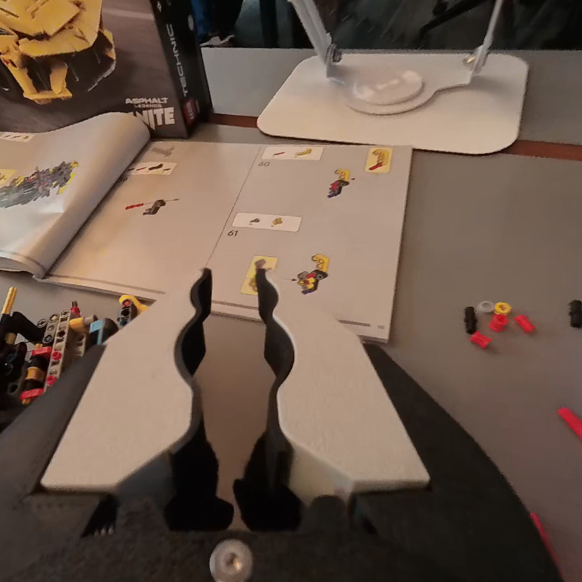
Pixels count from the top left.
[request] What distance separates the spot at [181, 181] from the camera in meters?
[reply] 0.331 m
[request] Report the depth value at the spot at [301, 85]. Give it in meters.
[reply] 0.420 m
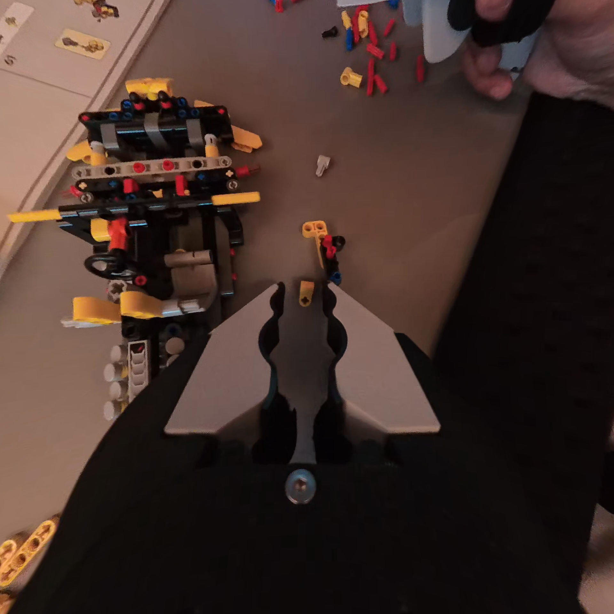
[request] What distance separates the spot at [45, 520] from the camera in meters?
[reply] 0.132 m
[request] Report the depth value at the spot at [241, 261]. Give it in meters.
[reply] 0.168 m
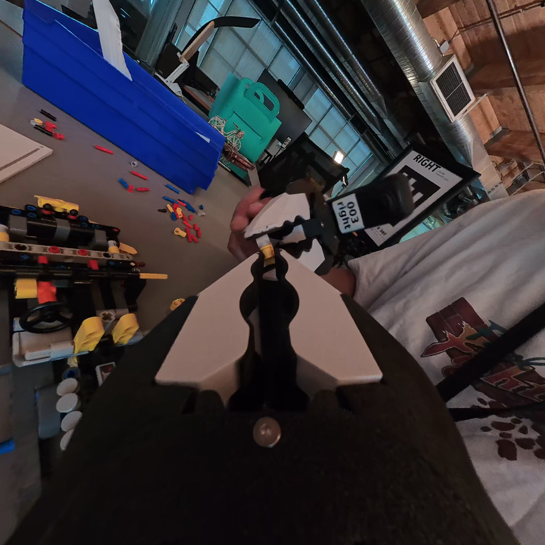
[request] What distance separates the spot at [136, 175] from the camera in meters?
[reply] 0.362 m
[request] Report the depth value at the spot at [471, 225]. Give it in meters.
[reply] 0.347 m
